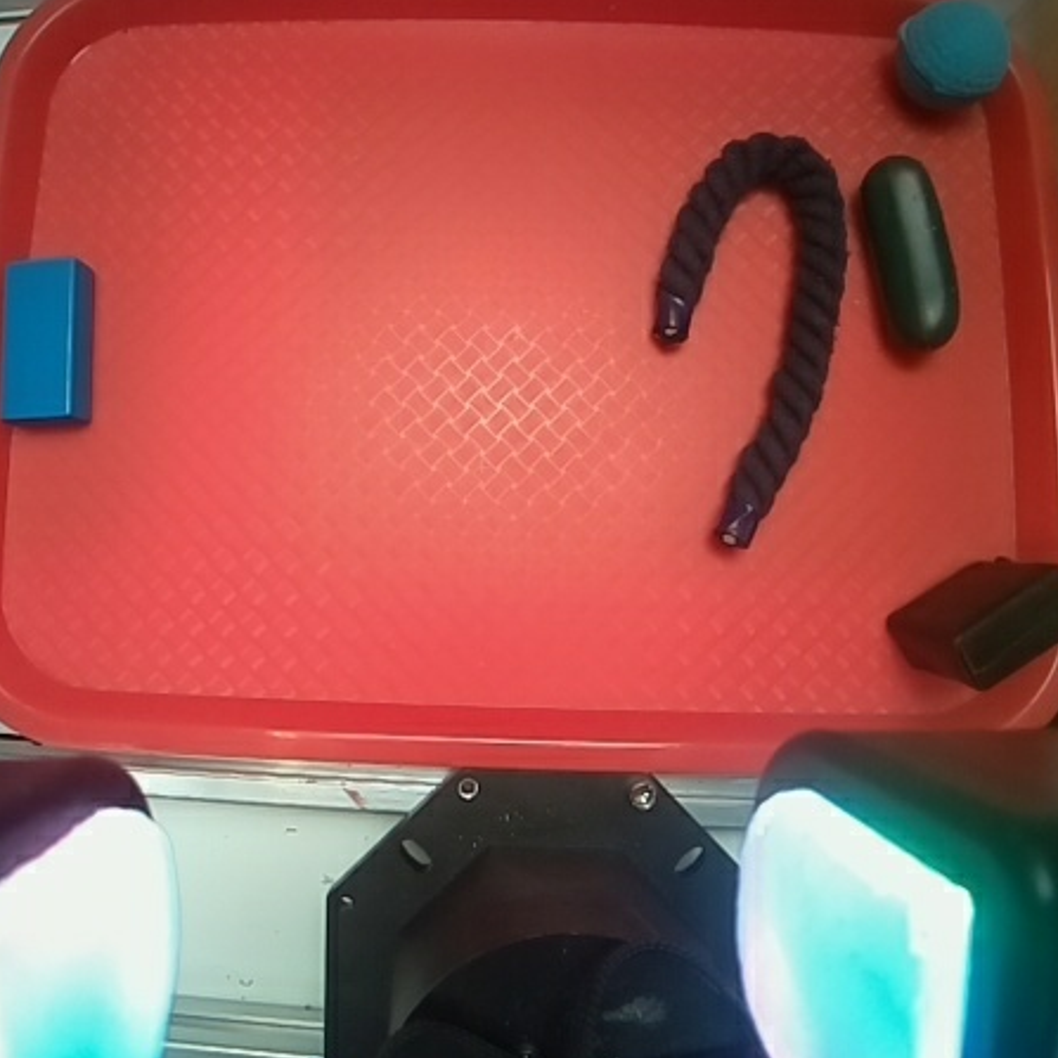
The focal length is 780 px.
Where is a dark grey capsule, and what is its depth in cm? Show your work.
Position in the image: (910, 247)
Opposite edges: (871, 264), (951, 243)
Apparent span = sqrt((951 - 871)^2 + (264 - 243)^2) = 83 px
True span ≈ 2.9 cm
Depth = focal length * true span / apparent span = 780 * 2.9 / 83 = 27.3 cm
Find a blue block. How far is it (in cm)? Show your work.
Position in the image: (46, 337)
Opposite edges: (3, 340), (91, 340)
Apparent span = 91 - 3 = 88 px
True span ≈ 3.3 cm
Depth = focal length * true span / apparent span = 780 * 3.3 / 88 = 29.2 cm
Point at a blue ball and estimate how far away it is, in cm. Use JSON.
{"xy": [955, 53], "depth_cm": 27.5}
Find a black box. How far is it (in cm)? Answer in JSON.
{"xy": [985, 623], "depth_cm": 23.5}
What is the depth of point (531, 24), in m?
0.31
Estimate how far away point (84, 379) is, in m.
0.29
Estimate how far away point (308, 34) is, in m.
0.31
